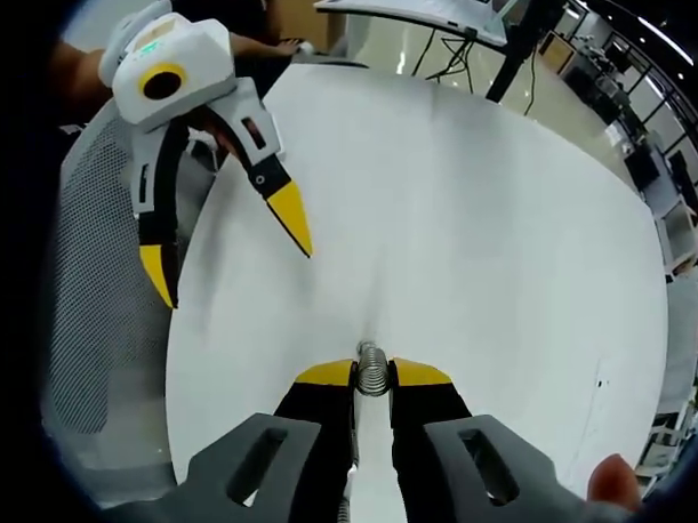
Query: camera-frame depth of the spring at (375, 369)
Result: Around 10.8cm.
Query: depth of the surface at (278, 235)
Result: Around 22.8cm.
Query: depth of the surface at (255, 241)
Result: Around 22.6cm.
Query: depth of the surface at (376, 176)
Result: Around 25.2cm.
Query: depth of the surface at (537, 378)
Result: Around 18.8cm.
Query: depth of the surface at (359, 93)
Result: Around 30.1cm.
